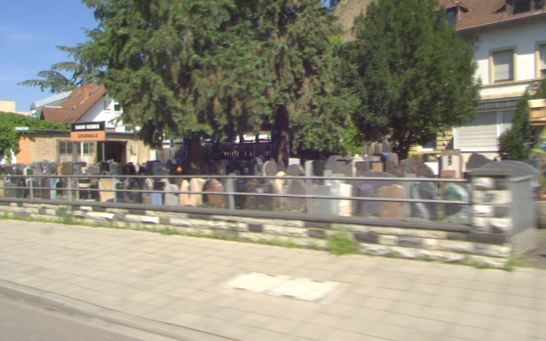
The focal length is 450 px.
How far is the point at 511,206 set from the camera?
25.9ft

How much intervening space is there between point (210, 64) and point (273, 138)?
250 inches

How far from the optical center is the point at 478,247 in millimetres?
6082

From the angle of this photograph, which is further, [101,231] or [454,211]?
[101,231]

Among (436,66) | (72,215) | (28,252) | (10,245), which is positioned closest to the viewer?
(28,252)

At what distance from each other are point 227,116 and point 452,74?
9.57 m

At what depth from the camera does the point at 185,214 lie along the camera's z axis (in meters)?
8.04

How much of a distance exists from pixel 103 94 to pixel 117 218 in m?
6.08

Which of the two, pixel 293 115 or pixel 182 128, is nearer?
pixel 182 128

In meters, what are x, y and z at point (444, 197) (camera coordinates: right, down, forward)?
(2.17, 0.32, 5.72)

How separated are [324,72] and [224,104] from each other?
6931mm

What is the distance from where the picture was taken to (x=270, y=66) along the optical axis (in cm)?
1664

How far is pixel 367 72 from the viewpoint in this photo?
16993 millimetres

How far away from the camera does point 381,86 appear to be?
56.6ft

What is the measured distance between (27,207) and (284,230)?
7.02 meters

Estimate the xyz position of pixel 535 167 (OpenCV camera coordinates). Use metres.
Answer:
(7.81, -0.11, 13.51)

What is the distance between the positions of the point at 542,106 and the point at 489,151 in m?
2.14

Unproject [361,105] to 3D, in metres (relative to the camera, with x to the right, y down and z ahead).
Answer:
(3.48, -2.47, 17.81)

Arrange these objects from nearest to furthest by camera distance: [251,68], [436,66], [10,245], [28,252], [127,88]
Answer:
[28,252] < [10,245] < [127,88] < [251,68] < [436,66]

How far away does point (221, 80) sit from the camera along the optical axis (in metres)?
12.3

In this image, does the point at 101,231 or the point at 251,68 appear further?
the point at 251,68

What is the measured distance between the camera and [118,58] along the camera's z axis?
1197 centimetres

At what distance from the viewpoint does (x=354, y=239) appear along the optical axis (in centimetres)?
640
